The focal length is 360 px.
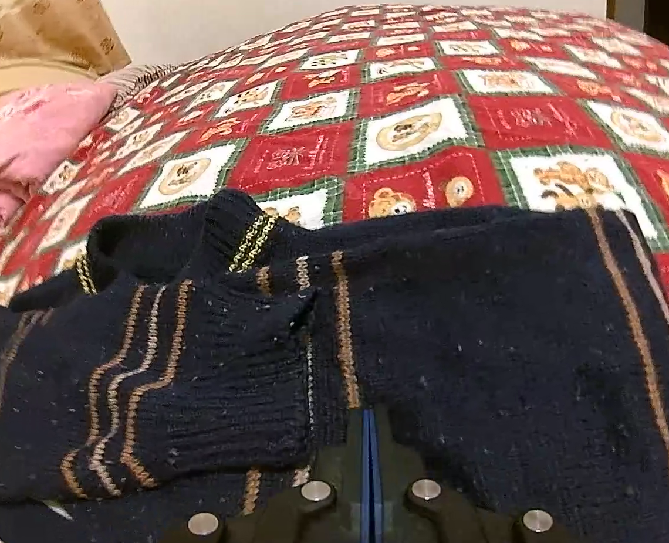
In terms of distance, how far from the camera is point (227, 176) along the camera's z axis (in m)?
0.28

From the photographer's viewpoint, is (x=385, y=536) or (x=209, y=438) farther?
(x=209, y=438)

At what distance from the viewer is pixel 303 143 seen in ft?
0.93

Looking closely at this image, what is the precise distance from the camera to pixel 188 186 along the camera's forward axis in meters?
0.28

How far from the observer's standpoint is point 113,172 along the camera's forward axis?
0.38 metres

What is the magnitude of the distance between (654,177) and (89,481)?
0.35 m

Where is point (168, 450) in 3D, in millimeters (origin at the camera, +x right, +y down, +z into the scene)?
(-64, 64, 112)

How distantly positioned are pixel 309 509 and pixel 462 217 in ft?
0.41

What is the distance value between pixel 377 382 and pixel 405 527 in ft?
0.19

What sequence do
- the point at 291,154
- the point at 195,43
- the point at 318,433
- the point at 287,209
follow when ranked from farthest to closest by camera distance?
the point at 195,43 > the point at 291,154 > the point at 287,209 > the point at 318,433

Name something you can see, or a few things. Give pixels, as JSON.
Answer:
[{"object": "pink quilt", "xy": [24, 156]}]

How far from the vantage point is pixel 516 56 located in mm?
347

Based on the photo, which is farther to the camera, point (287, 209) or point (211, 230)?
point (287, 209)

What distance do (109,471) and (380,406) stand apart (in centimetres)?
11.5

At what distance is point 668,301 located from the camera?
0.299 ft

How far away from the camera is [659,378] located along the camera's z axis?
7.5cm

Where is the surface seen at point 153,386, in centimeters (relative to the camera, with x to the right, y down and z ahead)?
(-7.7, 4.5, 13.1)

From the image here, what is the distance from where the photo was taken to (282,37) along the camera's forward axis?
76.9 centimetres
